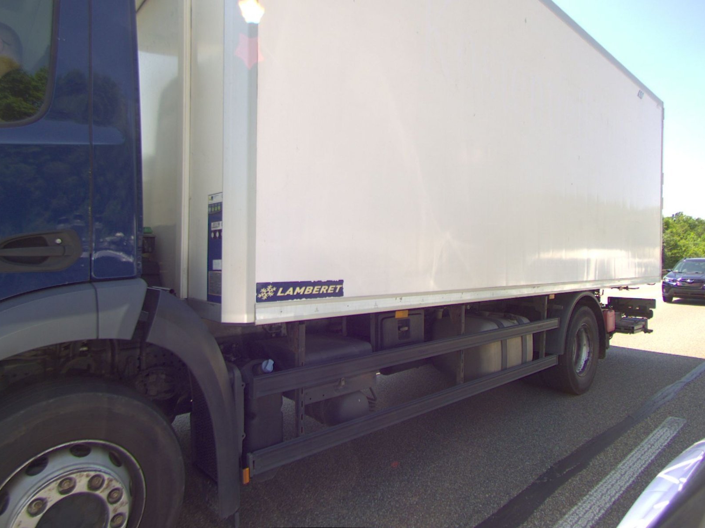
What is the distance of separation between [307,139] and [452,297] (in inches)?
61.1

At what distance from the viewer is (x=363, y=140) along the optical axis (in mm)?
2622

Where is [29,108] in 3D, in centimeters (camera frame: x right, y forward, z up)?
(-125, 161, 58)

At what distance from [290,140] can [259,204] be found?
0.39m

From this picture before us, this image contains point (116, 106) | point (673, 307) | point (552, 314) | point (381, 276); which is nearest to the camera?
point (116, 106)

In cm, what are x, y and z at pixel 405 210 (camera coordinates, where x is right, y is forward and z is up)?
(35, 293, 34)

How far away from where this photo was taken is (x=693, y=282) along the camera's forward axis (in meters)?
16.5

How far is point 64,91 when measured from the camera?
71.6 inches

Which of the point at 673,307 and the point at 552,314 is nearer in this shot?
the point at 552,314

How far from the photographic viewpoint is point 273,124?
2.19m

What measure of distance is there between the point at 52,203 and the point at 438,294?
231 centimetres

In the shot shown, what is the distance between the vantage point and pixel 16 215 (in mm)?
1545

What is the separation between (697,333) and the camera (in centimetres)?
963

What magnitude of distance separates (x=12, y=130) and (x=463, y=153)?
280 cm

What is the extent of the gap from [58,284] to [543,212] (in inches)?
157

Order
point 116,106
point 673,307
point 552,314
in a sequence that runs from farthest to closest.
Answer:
point 673,307
point 552,314
point 116,106

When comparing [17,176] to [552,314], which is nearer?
[17,176]

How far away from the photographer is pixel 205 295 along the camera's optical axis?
2498mm

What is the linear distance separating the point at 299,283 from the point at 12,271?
1.24 meters

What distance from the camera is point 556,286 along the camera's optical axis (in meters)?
4.63

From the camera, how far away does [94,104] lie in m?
1.74

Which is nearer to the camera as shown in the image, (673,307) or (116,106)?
(116,106)

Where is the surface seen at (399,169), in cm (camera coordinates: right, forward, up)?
(30, 287, 59)
